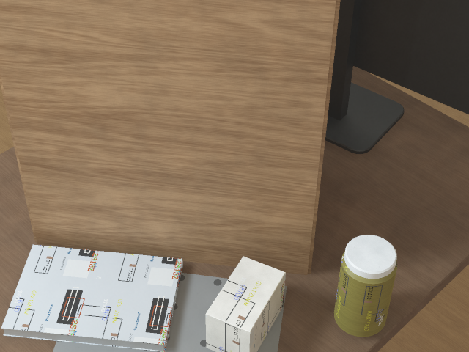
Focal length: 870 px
Please tell me the depth of the jar at x=365, y=285 as seen from the camera. Don't use digits.
one hundred eighteen centimetres
Next, the distance between the jar at x=365, y=285 and the monitor at x=397, y=55. Don't use digits.
forty-seven centimetres
What is the true 3D distance from pixel x=278, y=271 to the book at x=94, y=298? Don't use digits.
twenty-eight centimetres
What distance separates the box at x=245, y=308 from the camera? Don't use digits.
one hundred twenty centimetres
distance from camera to the book at x=94, y=298? Don't use digits.
one hundred twenty-nine centimetres
How far is pixel x=304, y=296 away from the box at x=245, y=308? Don't use digits.
fifteen centimetres
Tell me the distance from the viewpoint to the monitor at x=397, y=55. Don't use digits.
one hundred forty-eight centimetres
